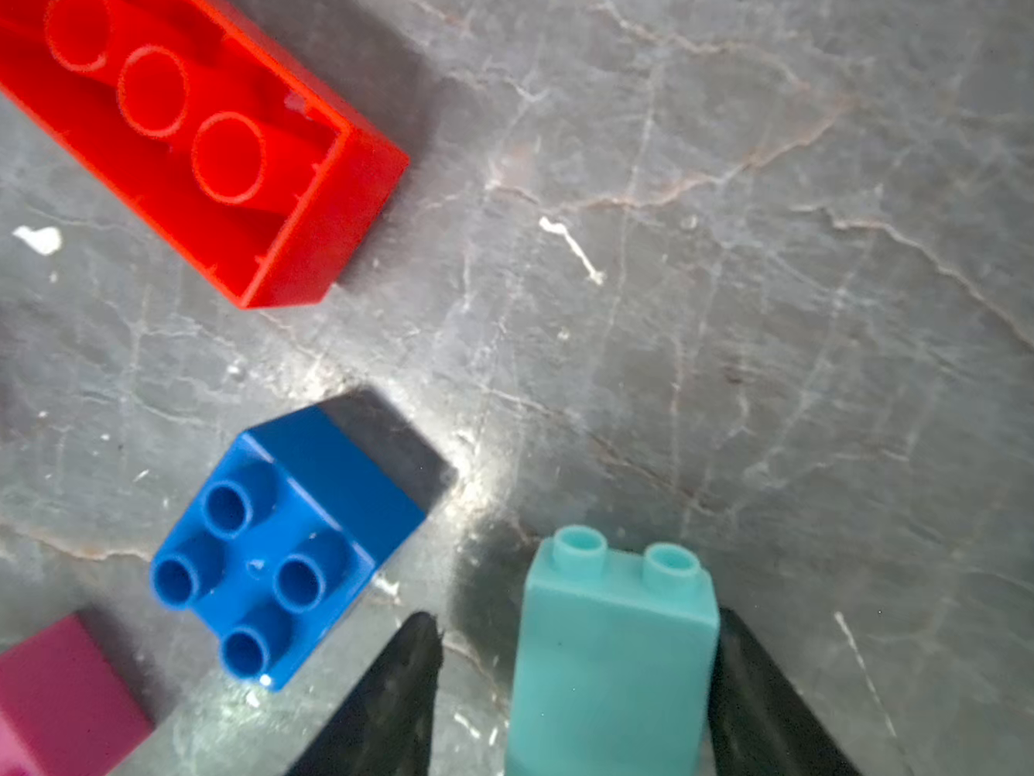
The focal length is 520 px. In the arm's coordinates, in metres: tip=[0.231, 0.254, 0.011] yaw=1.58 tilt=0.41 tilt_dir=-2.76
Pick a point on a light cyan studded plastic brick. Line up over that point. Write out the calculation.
Light cyan studded plastic brick: at (613, 679)
Going straight down, the gripper lands at: (576, 627)
Gap right in the image ≈ 0.008 m
Gap up in the image ≈ 0.000 m
Image right, in the arm's axes = (cos(yaw), sin(yaw)) = (cos(1.58), sin(1.58)) = (-0.009, 1.000)
Image up, in the arm's axes = (-sin(yaw), cos(yaw)) = (-1.000, -0.009)
Move = gap right × image right + gap up × image up = 0.008 × (-0.009, 1.000) + 0.000 × (-1.000, -0.009) = (0.000, 0.008) m
Target = tip + move = (0.231, 0.254) + (0.000, 0.008) = (0.231, 0.262) m
Distance to move = √(0.000² + 0.008²) = 0.008 m
Already lined up (within 0.02 m)? 0.008 < 0.02, so yes
